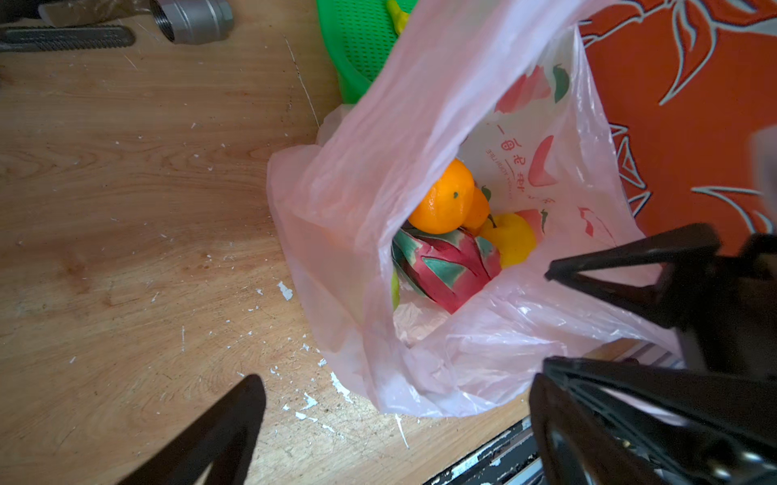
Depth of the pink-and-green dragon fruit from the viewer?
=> 27.6 cm
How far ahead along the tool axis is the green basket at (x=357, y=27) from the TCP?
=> 40.6 cm
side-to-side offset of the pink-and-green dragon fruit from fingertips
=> 5.8 cm to the right
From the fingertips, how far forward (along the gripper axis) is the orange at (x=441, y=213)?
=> 17.9 cm
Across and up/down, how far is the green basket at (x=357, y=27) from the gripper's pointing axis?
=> 4.9 cm to the left and 16.0 cm up
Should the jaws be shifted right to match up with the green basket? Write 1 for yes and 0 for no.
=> 0
